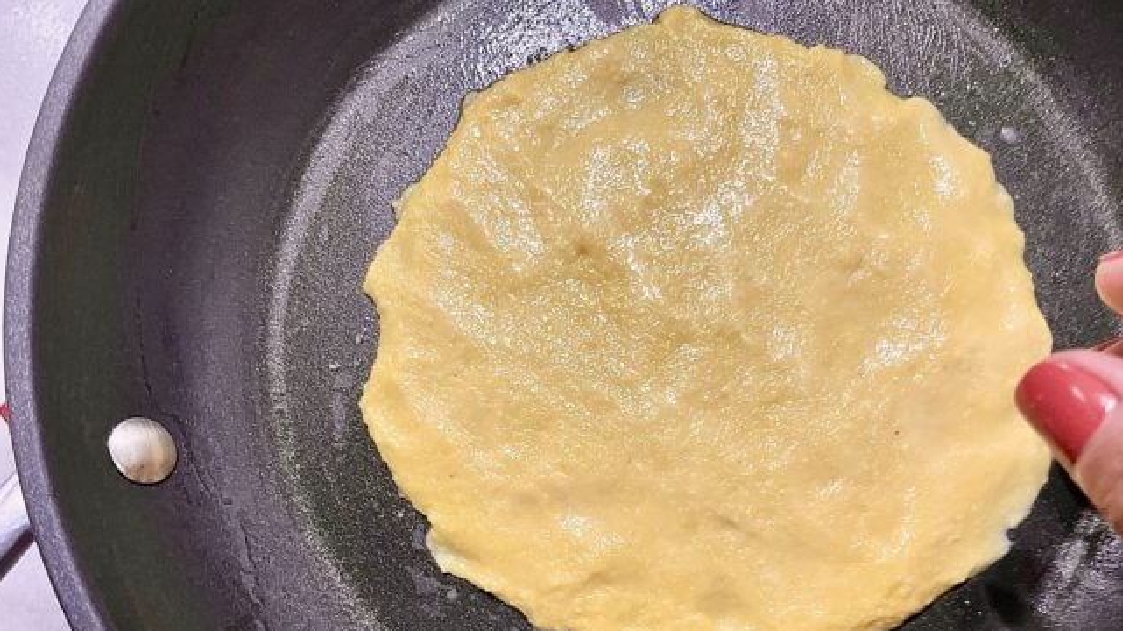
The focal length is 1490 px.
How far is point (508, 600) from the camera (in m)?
0.324
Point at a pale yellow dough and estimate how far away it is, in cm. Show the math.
Location: (705, 349)
Edge pixels: (395, 233), (1041, 481)
Apparent span = √((1041 - 395)² + (481 - 233)²) = 692 px
True span ≈ 15.0 cm
Depth = focal length · true span / apparent span = 1490 · 15.0 / 692 = 32.3 cm
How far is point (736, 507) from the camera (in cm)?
31.9
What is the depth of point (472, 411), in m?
0.325
